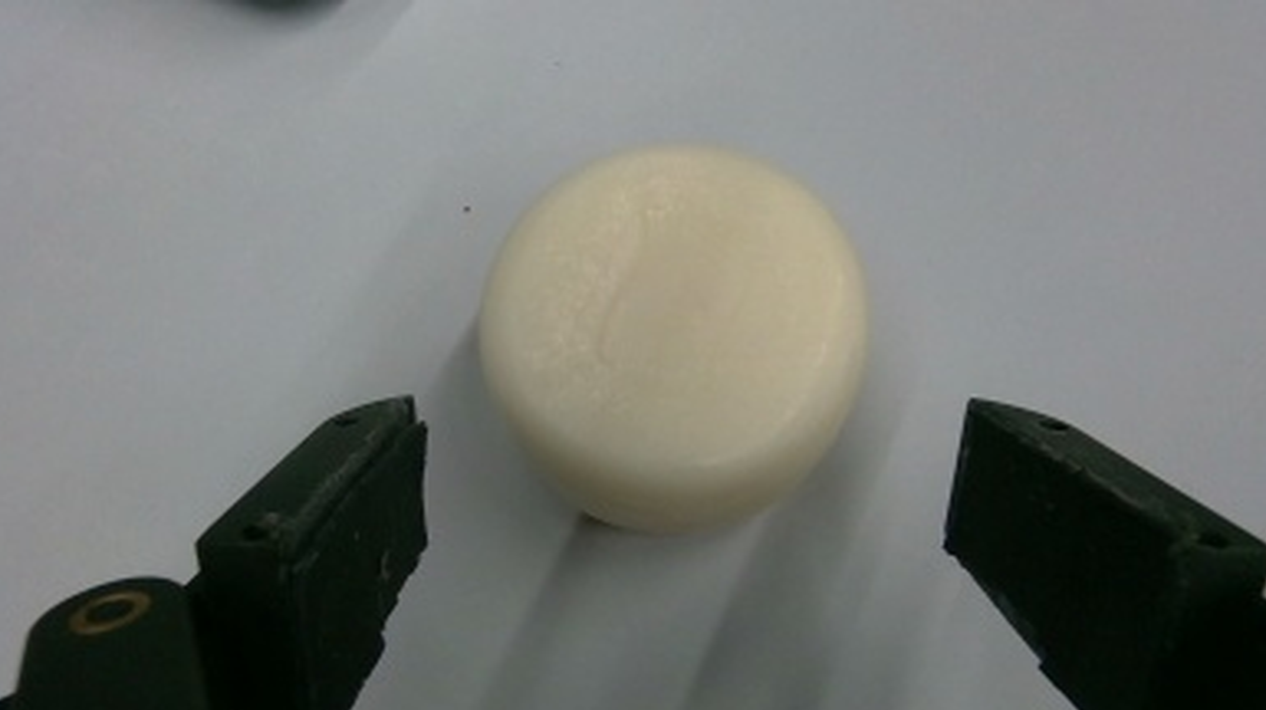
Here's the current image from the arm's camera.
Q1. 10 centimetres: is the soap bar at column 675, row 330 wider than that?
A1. no

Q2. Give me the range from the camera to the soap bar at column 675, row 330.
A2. Its depth is about 11.1 centimetres.

